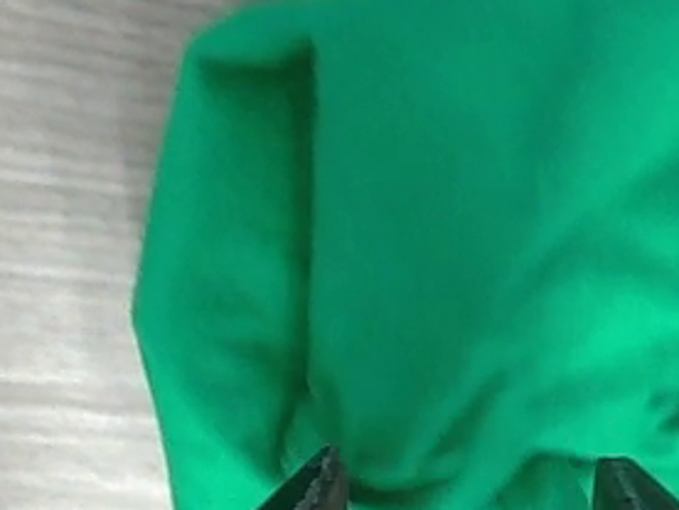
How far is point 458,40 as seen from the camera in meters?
0.17

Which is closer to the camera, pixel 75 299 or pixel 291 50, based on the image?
pixel 291 50

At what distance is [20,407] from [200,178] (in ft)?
0.22

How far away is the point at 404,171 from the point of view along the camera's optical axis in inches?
6.84

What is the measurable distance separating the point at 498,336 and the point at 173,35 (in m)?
0.08

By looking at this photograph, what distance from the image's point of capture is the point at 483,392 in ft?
0.62

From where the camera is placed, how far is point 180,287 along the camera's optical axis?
19.0cm

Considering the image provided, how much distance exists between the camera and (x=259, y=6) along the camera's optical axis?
0.17 m

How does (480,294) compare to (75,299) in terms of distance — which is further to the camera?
(75,299)

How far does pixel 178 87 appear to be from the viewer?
17.7 centimetres

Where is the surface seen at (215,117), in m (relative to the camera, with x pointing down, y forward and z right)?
(-0.024, 0.179, -0.021)

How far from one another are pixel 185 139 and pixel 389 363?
55mm

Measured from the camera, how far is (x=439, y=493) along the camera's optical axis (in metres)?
0.20

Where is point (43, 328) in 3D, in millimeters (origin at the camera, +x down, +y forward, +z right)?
(15, 202, -58)

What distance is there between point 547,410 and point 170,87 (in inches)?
3.80

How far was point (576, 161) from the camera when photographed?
0.17m

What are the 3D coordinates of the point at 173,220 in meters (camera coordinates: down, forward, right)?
(-0.006, 0.186, -0.030)

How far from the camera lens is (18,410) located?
8.32 inches

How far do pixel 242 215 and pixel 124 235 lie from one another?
24 millimetres

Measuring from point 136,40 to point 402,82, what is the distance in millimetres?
46
